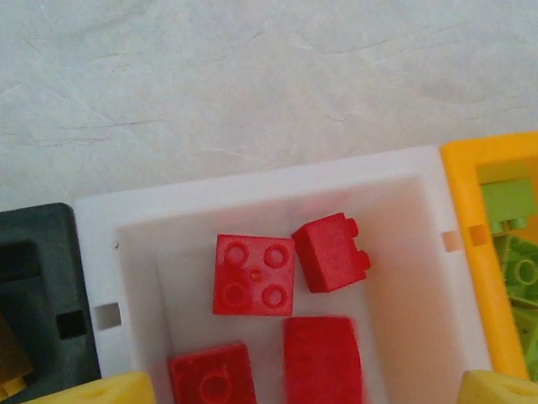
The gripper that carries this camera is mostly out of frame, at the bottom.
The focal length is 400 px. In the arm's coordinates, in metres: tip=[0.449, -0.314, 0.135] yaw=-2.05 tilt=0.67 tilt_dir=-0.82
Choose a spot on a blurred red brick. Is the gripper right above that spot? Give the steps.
Blurred red brick: at (324, 378)
Spot straight below the gripper: (250, 350)
Error right in the image ~ 0.023 m
Error up in the image ~ -0.007 m
Image right, in the arm's axes = (cos(yaw), sin(yaw)) = (cos(-2.05), sin(-2.05)) = (-0.461, -0.887)
Image up, in the arm's axes = (-sin(yaw), cos(yaw)) = (0.887, -0.461)
Move = error right * image right + error up * image up = 0.023 * (-0.461, -0.887) + (-0.007) * (0.887, -0.461) = (-0.017, -0.017) m
Goal = tip + move = (0.449, -0.314) + (-0.017, -0.017) = (0.432, -0.331) m
Length of the move = sqrt((-0.017)**2 + (-0.017)**2) = 0.024 m
Lined up (within 0.02 m)? 0.024 >= 0.02, so no
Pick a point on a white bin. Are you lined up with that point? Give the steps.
White bin: at (259, 184)
Spot straight below the gripper: (250, 350)
Error right in the image ~ -0.008 m, after correcting for the viewing angle (in raw pixels, the point is right of the landing spot)
Error up in the image ~ 0.058 m
Image right, in the arm's axes = (cos(yaw), sin(yaw)) = (cos(-2.05), sin(-2.05)) = (-0.461, -0.887)
Image up, in the arm's axes = (-sin(yaw), cos(yaw)) = (0.887, -0.461)
Move = error right * image right + error up * image up = -0.008 * (-0.461, -0.887) + 0.058 * (0.887, -0.461) = (0.055, -0.020) m
Goal = tip + move = (0.449, -0.314) + (0.055, -0.020) = (0.504, -0.334) m
Length of the move = sqrt(0.055**2 + (-0.020)**2) = 0.059 m
Lined up (within 0.02 m)? 0.059 >= 0.02, so no
